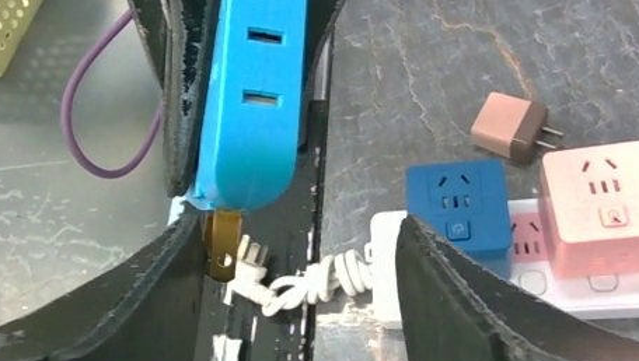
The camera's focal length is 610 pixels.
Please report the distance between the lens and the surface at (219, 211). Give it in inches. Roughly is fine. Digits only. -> 5
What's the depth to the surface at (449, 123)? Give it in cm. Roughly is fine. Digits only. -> 49
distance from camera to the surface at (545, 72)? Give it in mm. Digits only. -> 488
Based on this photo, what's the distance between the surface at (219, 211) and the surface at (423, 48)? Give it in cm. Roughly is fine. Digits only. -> 43
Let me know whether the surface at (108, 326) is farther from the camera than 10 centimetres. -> Nope
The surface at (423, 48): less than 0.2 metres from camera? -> Nope
